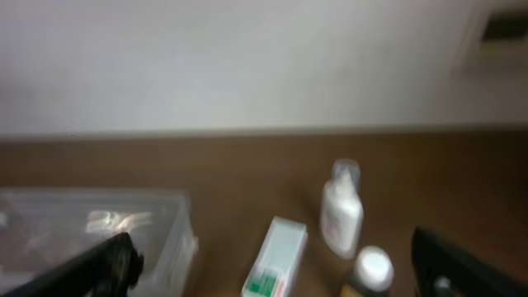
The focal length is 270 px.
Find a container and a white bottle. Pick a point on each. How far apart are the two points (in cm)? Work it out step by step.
Container: at (58, 221), depth ≈ 43.5 cm
White bottle: at (341, 209), depth ≈ 33.9 cm
Offset across the image ≈ 43.8 cm
Depth offset = 43.5 − 33.9 = 9.6 cm
Straight-line distance = √(offset across the image² + depth offset²) = √(43.8² + 9.6²) = 44.8 cm
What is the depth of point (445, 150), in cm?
55.3
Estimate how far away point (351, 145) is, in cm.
59.1
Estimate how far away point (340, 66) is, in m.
0.584
